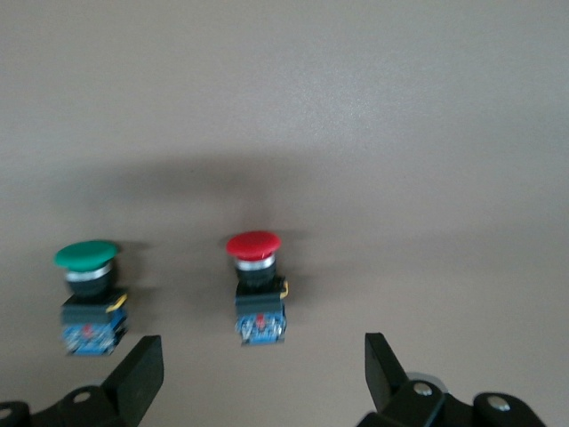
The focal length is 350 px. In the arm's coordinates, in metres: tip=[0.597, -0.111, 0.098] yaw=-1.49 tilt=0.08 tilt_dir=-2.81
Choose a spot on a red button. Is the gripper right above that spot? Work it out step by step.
Red button: at (256, 298)
Where the gripper would land: (267, 276)
Offset right in the picture ≈ -0.008 m
Offset up in the picture ≈ -0.015 m
Picture right, in the arm's axes = (cos(yaw), sin(yaw)) = (cos(-1.49), sin(-1.49)) = (0.081, -0.997)
Picture up, in the arm's axes = (-sin(yaw), cos(yaw)) = (0.997, 0.081)
Move = offset right × picture right + offset up × picture up = -0.008 × (0.081, -0.997) + (-0.015) × (0.997, 0.081) = (-0.016, 0.007) m
Goal = tip + move = (0.597, -0.111) + (-0.016, 0.007) = (0.581, -0.104) m
Distance to move = √((-0.016)² + 0.007²) = 0.017 m
Lined up (within 0.02 m)? 0.017 < 0.02, so yes
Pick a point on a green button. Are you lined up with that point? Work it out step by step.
Green button: at (88, 298)
Where the gripper would land: (267, 276)
Offset right in the picture ≈ -0.132 m
Offset up in the picture ≈ -0.015 m
Picture right, in the arm's axes = (cos(yaw), sin(yaw)) = (cos(-1.49), sin(-1.49)) = (0.081, -0.997)
Picture up, in the arm's axes = (-sin(yaw), cos(yaw)) = (0.997, 0.081)
Move = offset right × picture right + offset up × picture up = -0.132 × (0.081, -0.997) + (-0.015) × (0.997, 0.081) = (-0.026, 0.130) m
Goal = tip + move = (0.597, -0.111) + (-0.026, 0.130) = (0.571, 0.019) m
Distance to move = √((-0.026)² + 0.130²) = 0.133 m
Lined up (within 0.02 m)? 0.133 ≥ 0.02, so no
